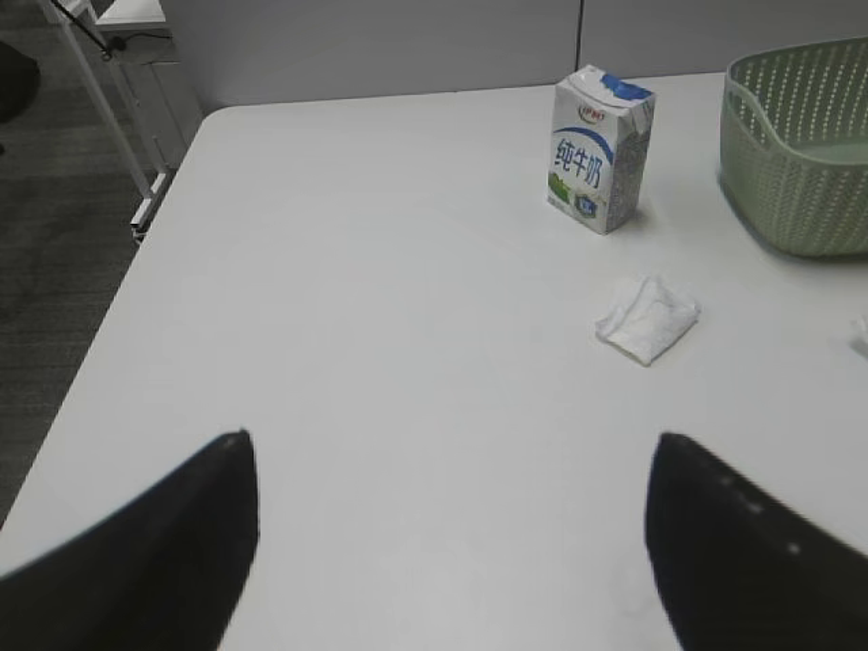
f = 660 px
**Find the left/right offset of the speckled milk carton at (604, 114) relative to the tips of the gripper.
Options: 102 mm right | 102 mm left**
102 mm right

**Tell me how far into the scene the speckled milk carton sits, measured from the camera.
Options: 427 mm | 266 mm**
427 mm

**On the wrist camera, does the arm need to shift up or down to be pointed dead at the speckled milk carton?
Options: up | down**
up

